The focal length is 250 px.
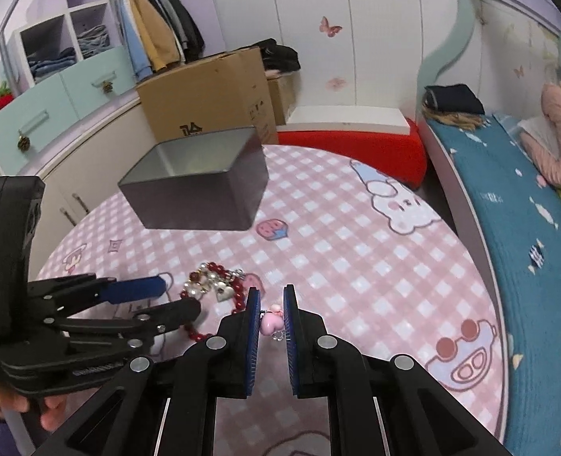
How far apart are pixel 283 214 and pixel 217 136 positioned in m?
0.123

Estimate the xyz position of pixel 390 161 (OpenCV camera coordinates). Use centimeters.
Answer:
(57.5, -34.6, 116.1)

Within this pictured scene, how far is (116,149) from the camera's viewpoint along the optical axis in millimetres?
776

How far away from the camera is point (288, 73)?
1133mm

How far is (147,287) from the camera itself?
185 millimetres

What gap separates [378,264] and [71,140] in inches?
41.45

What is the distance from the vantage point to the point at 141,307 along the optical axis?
19.1 cm

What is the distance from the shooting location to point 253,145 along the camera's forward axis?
0.237 meters

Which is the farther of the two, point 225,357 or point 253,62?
point 253,62

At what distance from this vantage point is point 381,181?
26.0cm

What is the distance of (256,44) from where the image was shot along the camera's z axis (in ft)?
3.105

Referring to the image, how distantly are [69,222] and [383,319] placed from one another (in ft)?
2.973

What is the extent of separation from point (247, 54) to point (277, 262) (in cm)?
91.7

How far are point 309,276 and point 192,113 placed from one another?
0.866 meters

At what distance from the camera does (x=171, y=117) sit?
85.3 cm

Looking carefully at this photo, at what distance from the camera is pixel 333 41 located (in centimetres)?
106.8

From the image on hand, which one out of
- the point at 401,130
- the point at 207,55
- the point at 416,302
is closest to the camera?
the point at 416,302

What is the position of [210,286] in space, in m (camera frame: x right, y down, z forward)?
(-0.058, 0.049, 0.195)

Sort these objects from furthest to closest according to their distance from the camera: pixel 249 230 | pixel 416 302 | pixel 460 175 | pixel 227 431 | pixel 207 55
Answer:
pixel 207 55, pixel 460 175, pixel 249 230, pixel 416 302, pixel 227 431

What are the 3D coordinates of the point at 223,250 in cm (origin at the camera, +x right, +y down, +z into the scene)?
(-5.3, 2.1, 22.6)

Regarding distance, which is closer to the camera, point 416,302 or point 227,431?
point 227,431

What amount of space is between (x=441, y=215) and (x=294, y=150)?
1.156 m
